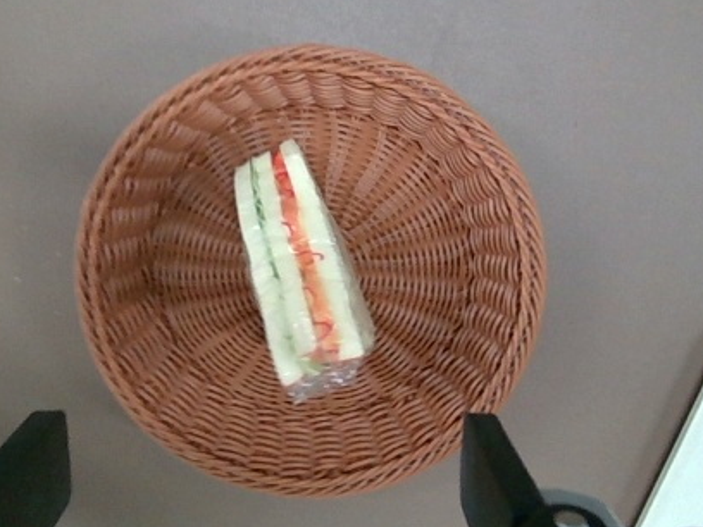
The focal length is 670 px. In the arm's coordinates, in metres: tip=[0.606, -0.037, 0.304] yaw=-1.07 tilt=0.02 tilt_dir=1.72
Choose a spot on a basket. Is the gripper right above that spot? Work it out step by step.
Basket: at (454, 302)
Going straight down, the gripper lands at: (303, 240)
Error right in the picture ≈ 0.100 m
Error up in the picture ≈ -0.061 m
Picture right, in the arm's axes = (cos(yaw), sin(yaw)) = (cos(-1.07), sin(-1.07)) = (0.480, -0.877)
Picture up, in the arm's axes = (-sin(yaw), cos(yaw)) = (0.877, 0.480)
Move = error right × picture right + error up × picture up = 0.100 × (0.480, -0.877) + (-0.061) × (0.877, 0.480) = (-0.005, -0.117) m
Goal = tip + move = (0.606, -0.037) + (-0.005, -0.117) = (0.601, -0.154) m
Distance to move = √((-0.005)² + (-0.117)²) = 0.117 m
Lined up (within 0.02 m)? 0.117 ≥ 0.02, so no
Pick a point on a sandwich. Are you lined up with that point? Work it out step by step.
Sandwich: at (300, 271)
Going straight down, the gripper lands at: (303, 240)
Error right in the picture ≈ -0.001 m
Error up in the picture ≈ -0.016 m
Picture right, in the arm's axes = (cos(yaw), sin(yaw)) = (cos(-1.07), sin(-1.07)) = (0.480, -0.877)
Picture up, in the arm's axes = (-sin(yaw), cos(yaw)) = (0.877, 0.480)
Move = error right × picture right + error up × picture up = -0.001 × (0.480, -0.877) + (-0.016) × (0.877, 0.480) = (-0.015, -0.007) m
Goal = tip + move = (0.606, -0.037) + (-0.015, -0.007) = (0.591, -0.044) m
Distance to move = √((-0.015)² + (-0.007)²) = 0.017 m
Lined up (within 0.02 m)? 0.017 < 0.02, so yes
